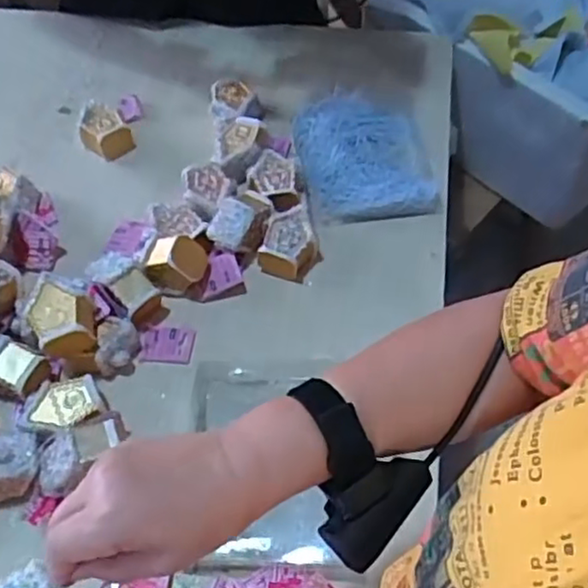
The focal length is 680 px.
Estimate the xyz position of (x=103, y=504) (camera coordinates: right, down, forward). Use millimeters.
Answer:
(-93, 103, 332)

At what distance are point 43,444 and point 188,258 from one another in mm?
256

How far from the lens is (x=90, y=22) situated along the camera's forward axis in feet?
3.744

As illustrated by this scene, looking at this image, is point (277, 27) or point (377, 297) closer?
point (377, 297)

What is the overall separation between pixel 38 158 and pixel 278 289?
0.432 metres

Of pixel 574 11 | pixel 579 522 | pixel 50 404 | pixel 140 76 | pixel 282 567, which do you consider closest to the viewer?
pixel 579 522

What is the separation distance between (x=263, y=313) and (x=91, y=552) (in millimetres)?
509

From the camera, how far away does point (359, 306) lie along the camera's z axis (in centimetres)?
84.9

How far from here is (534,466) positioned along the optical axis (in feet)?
0.940

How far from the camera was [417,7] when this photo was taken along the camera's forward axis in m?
1.187

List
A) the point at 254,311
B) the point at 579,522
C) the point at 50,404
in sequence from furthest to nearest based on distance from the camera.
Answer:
the point at 254,311, the point at 50,404, the point at 579,522

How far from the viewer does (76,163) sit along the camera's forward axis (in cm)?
99.7

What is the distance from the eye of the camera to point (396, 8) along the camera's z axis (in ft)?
3.926

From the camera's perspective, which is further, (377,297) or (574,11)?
(574,11)

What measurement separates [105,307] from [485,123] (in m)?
0.740

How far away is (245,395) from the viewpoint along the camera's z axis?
75.0cm

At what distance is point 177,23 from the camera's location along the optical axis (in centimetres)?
114.6

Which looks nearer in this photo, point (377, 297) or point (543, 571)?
point (543, 571)

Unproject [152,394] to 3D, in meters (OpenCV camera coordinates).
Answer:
(-0.163, 0.117, 0.784)

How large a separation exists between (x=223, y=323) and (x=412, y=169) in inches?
13.39

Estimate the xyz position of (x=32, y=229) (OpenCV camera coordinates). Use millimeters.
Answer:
(-323, -78, 851)

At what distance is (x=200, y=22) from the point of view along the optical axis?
1.141 m

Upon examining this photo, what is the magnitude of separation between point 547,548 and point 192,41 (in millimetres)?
1031
